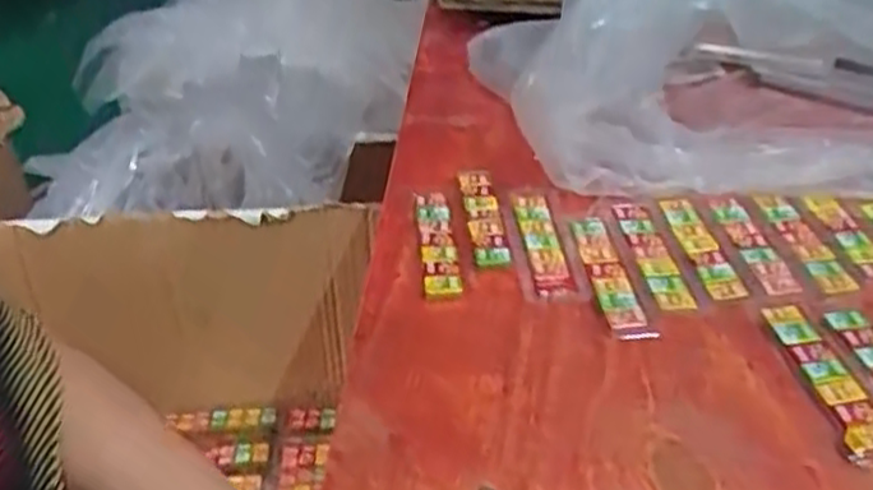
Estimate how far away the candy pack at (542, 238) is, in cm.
61.4
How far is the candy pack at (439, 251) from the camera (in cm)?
61.3
